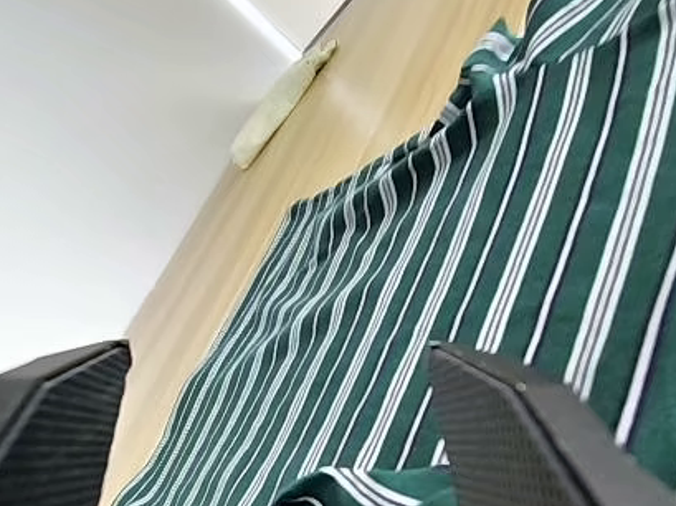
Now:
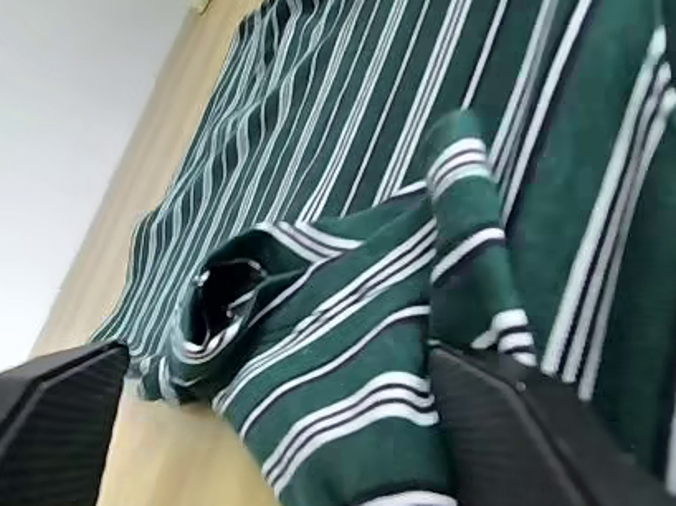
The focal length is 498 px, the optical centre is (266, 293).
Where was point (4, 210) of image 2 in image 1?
[53, 333]
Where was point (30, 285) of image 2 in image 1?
hidden
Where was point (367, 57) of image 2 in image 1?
[402, 297]
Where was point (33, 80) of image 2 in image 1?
[99, 221]
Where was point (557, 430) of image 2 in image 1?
on the gripper
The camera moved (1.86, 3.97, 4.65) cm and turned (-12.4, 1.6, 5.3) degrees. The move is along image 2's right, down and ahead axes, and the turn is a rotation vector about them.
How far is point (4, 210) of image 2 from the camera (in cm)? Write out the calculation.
Match in image 1: (53, 333)
Lens distortion: small
With the camera's turn undone = (53, 333) rotated by (12.4, -1.6, -5.3) degrees = (36, 245)
Parallax in y = 245 − 210 = 35 px
Pixels from centre = 245 − 293 = -48 px
Depth = (focal length × move down − pixels from centre × move ahead) ÷ parallax = (498 × 3.97 − (-48) × 4.65) ÷ 35 = (1977.06 − (-223.2)) ÷ 35 = 2200.26 ÷ 35 = 62.9 cm
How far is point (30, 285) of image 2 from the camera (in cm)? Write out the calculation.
Match in image 1: hidden, so can't triangulate
Depth ≈ 64.7 cm
